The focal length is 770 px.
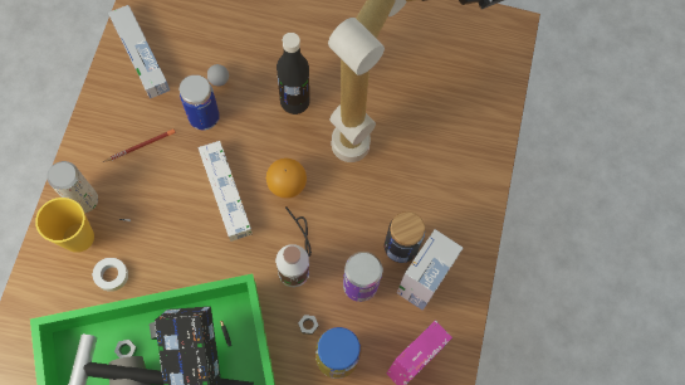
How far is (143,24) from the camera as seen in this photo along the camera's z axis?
1.640 metres

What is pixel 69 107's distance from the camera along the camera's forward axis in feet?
7.753

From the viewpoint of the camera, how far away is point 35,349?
1.332 m

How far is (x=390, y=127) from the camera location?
1.577 metres

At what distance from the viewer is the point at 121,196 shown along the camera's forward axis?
4.951 feet

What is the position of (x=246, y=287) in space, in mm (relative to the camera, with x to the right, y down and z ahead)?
(-173, 173, 1418)

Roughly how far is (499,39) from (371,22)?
0.518 metres

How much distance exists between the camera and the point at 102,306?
53.53 inches

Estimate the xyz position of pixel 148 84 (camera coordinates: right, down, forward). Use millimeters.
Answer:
(-375, -208, 1549)

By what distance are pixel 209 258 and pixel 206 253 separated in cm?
1.1

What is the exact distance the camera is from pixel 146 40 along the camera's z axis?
1583 millimetres

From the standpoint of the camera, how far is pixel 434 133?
1576 millimetres
